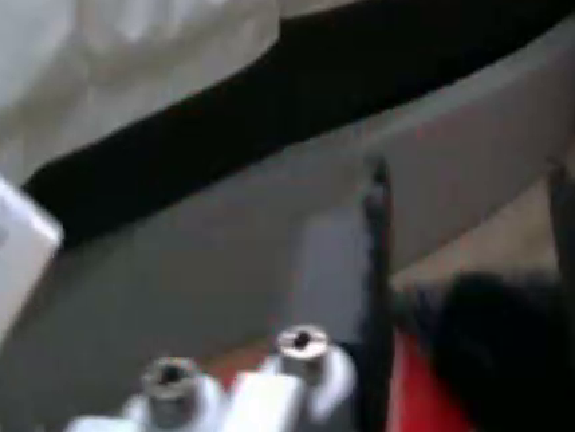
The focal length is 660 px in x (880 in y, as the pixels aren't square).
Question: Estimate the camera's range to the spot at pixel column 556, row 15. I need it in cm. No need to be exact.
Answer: 118 centimeters

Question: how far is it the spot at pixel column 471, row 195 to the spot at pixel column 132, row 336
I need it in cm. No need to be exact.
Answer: 54 centimeters

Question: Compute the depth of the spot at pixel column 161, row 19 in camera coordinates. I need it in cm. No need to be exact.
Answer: 68 centimeters

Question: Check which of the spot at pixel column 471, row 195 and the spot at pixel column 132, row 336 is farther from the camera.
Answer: the spot at pixel column 471, row 195

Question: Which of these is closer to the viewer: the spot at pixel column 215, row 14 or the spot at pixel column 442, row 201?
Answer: the spot at pixel column 215, row 14

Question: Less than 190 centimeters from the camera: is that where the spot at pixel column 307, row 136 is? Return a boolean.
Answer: true

